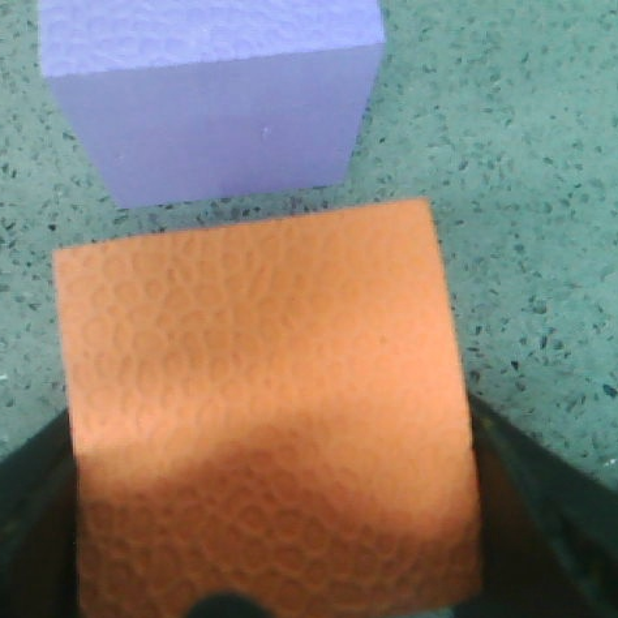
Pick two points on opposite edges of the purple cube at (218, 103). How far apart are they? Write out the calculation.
Real size ≈ 5.5 cm
Endpoints: (59, 103), (365, 103)
Size in pixels = 365 − 59 = 306 px
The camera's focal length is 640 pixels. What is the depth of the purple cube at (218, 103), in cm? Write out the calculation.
Depth = focal length × real size / size in pixels = 640 × 5.5 / 306 = 11.5 cm
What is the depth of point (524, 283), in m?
0.151
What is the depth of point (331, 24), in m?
0.101
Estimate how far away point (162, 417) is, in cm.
8.6
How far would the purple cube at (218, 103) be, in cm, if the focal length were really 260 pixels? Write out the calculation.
Depth = focal length × real size / size in pixels = 260 × 5.5 / 306 = 4.7 cm
